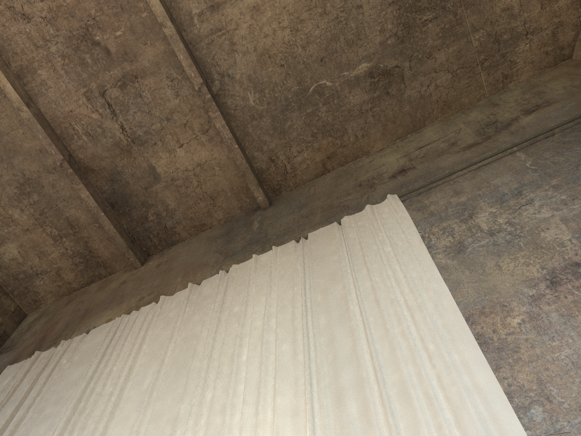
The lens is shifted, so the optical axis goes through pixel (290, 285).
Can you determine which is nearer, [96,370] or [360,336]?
[360,336]

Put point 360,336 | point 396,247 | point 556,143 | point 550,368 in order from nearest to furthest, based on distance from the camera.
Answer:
point 550,368 → point 360,336 → point 396,247 → point 556,143

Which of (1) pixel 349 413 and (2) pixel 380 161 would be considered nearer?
(1) pixel 349 413

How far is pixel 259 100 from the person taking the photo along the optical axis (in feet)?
31.6

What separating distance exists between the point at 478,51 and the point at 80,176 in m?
8.06

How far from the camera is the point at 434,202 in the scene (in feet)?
23.5

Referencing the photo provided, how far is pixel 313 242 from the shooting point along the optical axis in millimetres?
7566

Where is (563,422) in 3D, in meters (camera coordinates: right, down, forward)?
(1.95, 0.98, 3.55)

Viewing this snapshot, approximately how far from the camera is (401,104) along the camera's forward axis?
9.67 meters

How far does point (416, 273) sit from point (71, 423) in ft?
15.4

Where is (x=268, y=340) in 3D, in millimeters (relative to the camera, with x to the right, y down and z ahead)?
(-258, 654, 5884)

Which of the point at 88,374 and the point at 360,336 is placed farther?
the point at 88,374

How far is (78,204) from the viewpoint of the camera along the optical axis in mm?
10694

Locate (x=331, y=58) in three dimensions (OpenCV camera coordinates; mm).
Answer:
(764, -4218, 9259)

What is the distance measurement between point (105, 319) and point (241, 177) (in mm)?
3934

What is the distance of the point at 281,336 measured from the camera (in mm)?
5793

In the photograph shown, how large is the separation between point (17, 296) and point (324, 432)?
10.2 metres

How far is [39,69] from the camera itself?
9.35 metres

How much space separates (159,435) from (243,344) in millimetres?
1426

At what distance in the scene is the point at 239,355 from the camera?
591 centimetres

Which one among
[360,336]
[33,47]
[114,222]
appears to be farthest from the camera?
[114,222]

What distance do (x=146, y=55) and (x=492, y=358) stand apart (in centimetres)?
822

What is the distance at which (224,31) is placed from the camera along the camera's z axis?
9037 millimetres
